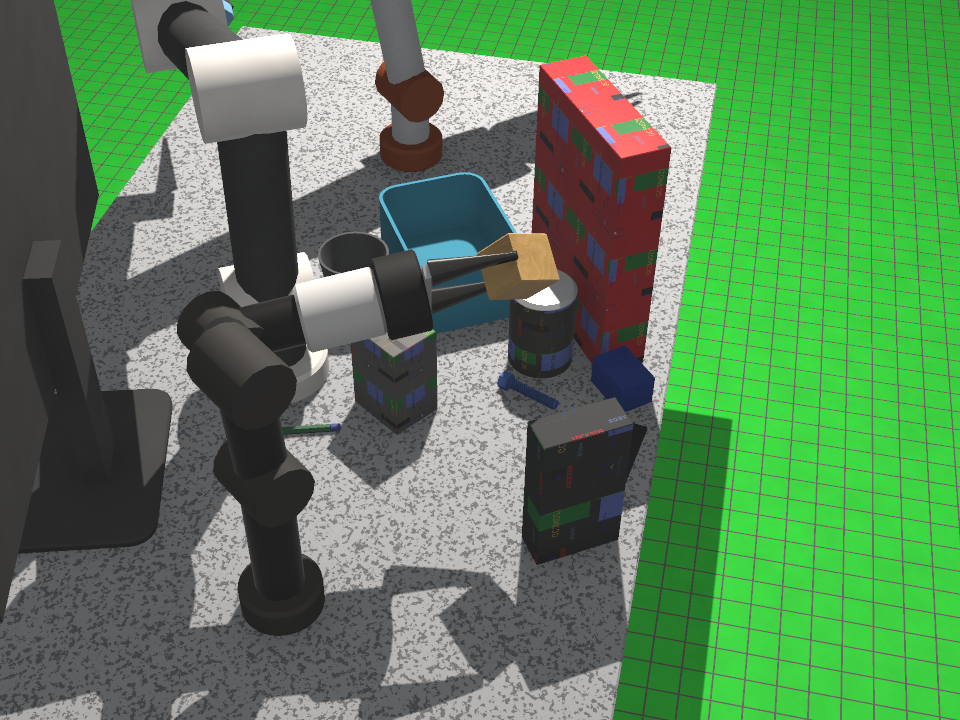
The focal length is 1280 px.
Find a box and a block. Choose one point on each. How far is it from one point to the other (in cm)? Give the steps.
Box: at (599, 201), depth ≈ 133.7 cm
Block: at (623, 378), depth ≈ 140.3 cm
Offset across the image ≈ 18.8 cm
Depth offset = 140.3 - 133.7 = 6.6 cm
Distance = √(offset across the image² + depth offset²) = √(18.8² + 6.6²) = 19.9 cm
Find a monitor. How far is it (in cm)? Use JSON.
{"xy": [50, 329], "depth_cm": 118.0}
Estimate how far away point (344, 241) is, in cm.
151.8
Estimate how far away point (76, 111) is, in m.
1.38
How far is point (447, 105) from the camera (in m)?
1.88
